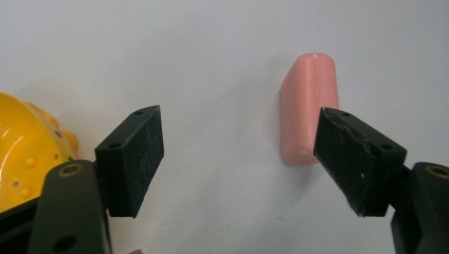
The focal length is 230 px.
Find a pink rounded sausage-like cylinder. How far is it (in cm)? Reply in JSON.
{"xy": [309, 84], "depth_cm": 16.0}
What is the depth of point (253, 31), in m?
0.236
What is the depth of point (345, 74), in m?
0.224
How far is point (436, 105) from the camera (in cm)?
21.7
